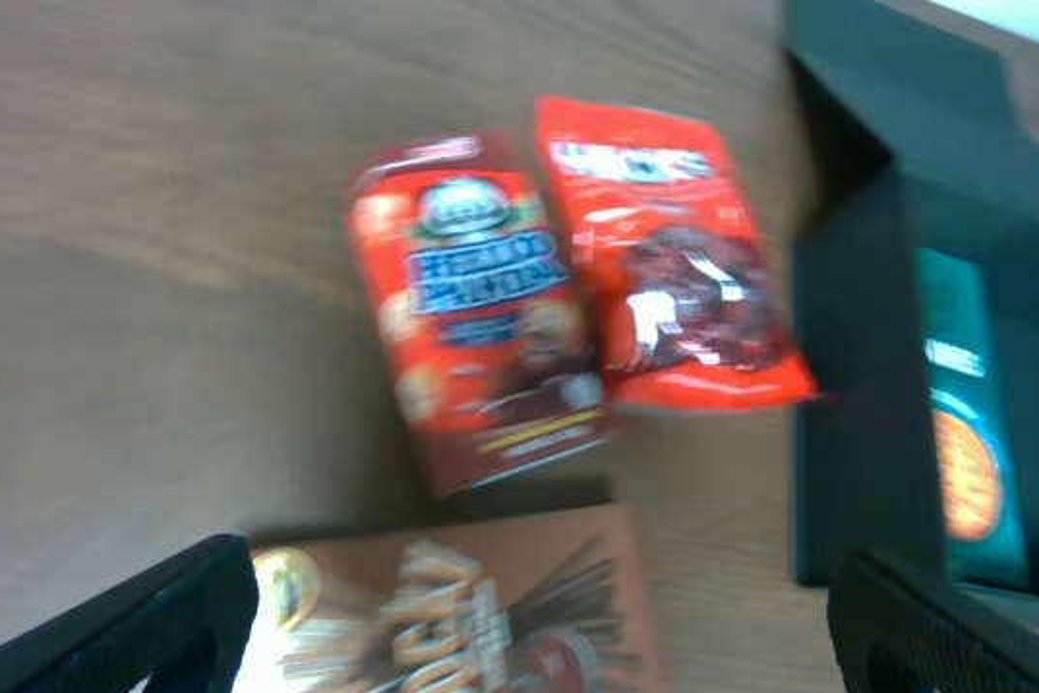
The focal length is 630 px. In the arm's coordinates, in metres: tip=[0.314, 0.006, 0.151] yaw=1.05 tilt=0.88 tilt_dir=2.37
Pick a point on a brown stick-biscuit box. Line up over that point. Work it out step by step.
Brown stick-biscuit box: pixel (447, 610)
Going straight down, the gripper lands at: (420, 588)
Gap right in the image ≈ 0.010 m
Gap up in the image ≈ -0.007 m
Image right, in the arm's axes = (cos(yaw), sin(yaw)) = (cos(1.05), sin(1.05)) = (0.498, 0.867)
Image up, in the arm's axes = (-sin(yaw), cos(yaw)) = (-0.867, 0.498)
Move = gap right × image right + gap up × image up = 0.010 × (0.498, 0.867) + (-0.007) × (-0.867, 0.498) = (0.011, 0.005) m
New position = tip + move = (0.314, 0.006) + (0.011, 0.005) = (0.325, 0.011) m
Length of the move = √(0.011² + 0.005²) = 0.012 m
Lined up to begin with (within 0.02 m)? 0.012 < 0.02, so yes
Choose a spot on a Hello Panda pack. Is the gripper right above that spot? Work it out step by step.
Hello Panda pack: pixel (486, 337)
Going straight down, the gripper lands at: (420, 588)
Gap right in the image ≈ 0.016 m
Gap up in the image ≈ 0.089 m
Image right, in the arm's axes = (cos(yaw), sin(yaw)) = (cos(1.05), sin(1.05)) = (0.498, 0.867)
Image up, in the arm's axes = (-sin(yaw), cos(yaw)) = (-0.867, 0.498)
Move = gap right × image right + gap up × image up = 0.016 × (0.498, 0.867) + 0.089 × (-0.867, 0.498) = (-0.069, 0.058) m
New position = tip + move = (0.314, 0.006) + (-0.069, 0.058) = (0.245, 0.064) m
Length of the move = √((-0.069)² + 0.058²) = 0.090 m
Lined up (within 0.02 m)? 0.090 ≥ 0.02, so no
